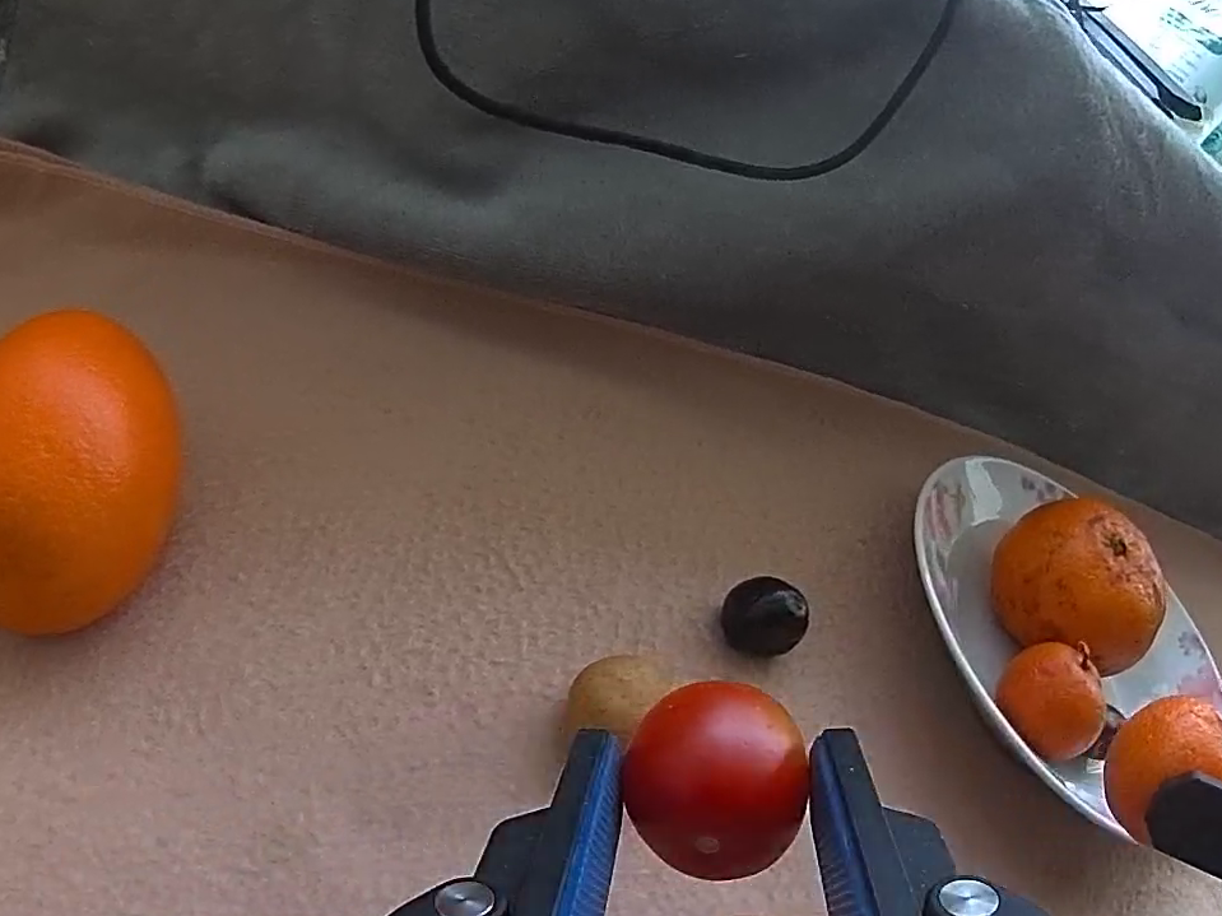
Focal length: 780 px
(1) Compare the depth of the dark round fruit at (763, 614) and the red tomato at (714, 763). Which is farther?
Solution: Looks like the dark round fruit.
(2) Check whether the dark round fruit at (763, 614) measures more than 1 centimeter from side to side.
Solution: yes
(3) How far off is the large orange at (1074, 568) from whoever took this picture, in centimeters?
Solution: About 25.5 centimeters from the camera.
